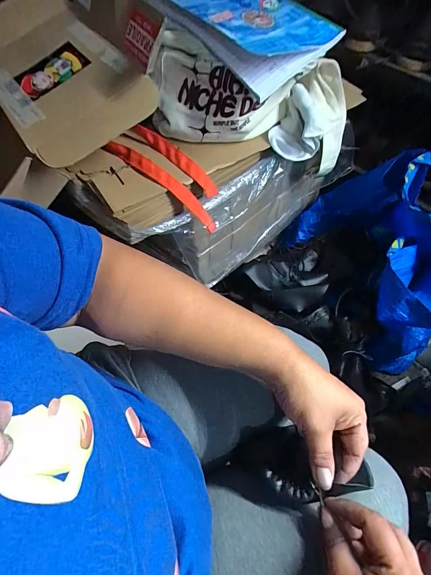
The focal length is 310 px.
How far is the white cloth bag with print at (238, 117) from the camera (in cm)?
52.0
